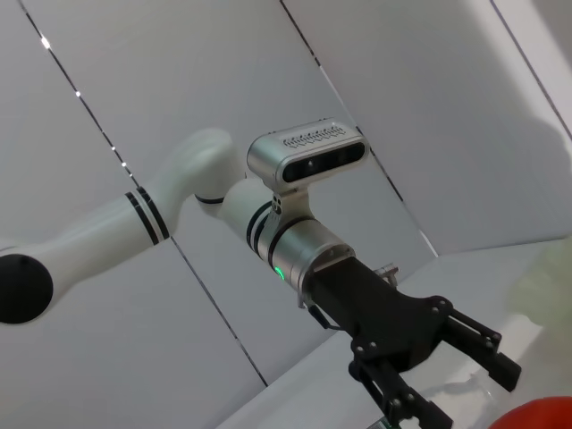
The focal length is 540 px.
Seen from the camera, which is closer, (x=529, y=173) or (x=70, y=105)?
(x=529, y=173)

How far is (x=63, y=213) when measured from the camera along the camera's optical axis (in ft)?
2.907

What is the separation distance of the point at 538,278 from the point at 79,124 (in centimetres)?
72.7

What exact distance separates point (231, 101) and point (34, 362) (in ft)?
1.769

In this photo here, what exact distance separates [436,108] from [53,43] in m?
0.630

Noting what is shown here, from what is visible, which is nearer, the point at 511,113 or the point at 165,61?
the point at 511,113

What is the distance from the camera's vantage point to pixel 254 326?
96.6 centimetres

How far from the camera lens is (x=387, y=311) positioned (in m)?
0.401

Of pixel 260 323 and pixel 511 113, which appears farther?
pixel 260 323

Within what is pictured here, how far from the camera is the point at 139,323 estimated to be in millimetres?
909

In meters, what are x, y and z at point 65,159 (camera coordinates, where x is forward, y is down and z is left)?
(0.892, -0.092, 0.370)

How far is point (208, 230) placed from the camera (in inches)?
37.60

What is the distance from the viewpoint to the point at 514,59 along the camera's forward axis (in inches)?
26.68

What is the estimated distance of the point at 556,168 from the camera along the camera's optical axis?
71.6 centimetres

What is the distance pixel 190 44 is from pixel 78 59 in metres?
0.189

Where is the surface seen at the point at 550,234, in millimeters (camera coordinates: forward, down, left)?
(790, 27, -373)

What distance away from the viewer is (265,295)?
3.200 ft
